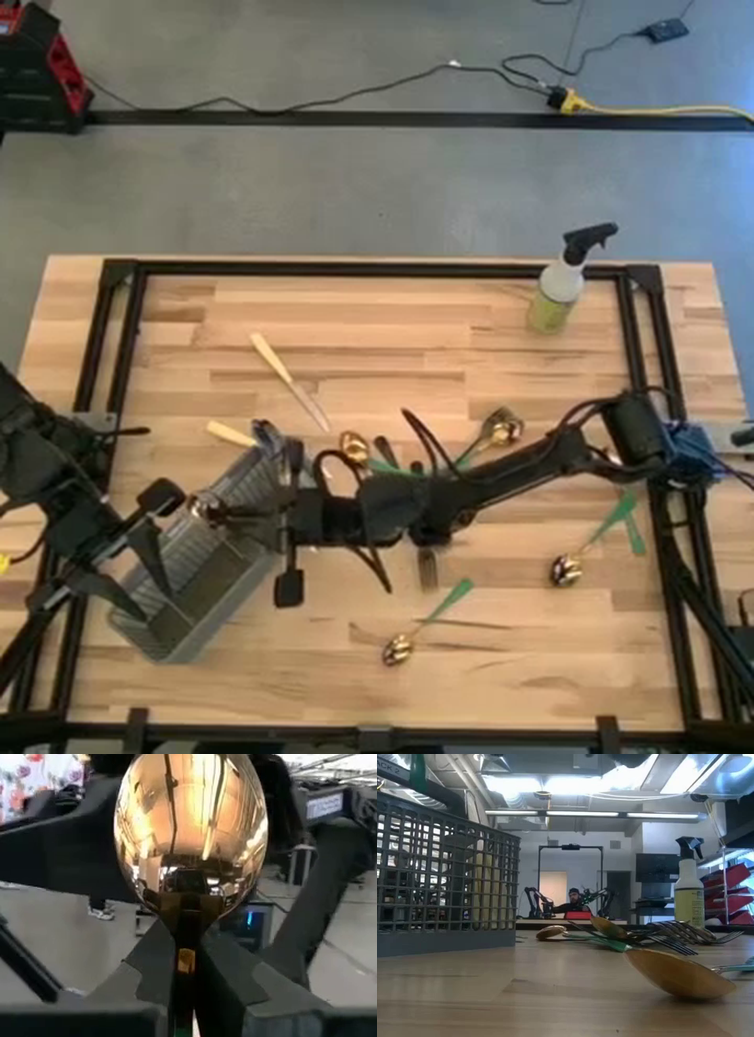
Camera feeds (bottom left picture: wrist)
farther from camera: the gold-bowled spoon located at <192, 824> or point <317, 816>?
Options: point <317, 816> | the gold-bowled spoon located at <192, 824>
point <317, 816>
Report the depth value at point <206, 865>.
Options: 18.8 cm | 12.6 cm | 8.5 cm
8.5 cm
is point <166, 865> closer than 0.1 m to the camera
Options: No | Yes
Yes
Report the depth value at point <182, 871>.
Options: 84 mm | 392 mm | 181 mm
84 mm
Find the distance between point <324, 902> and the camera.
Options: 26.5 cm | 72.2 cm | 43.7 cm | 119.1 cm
43.7 cm
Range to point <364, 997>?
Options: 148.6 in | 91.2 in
91.2 in
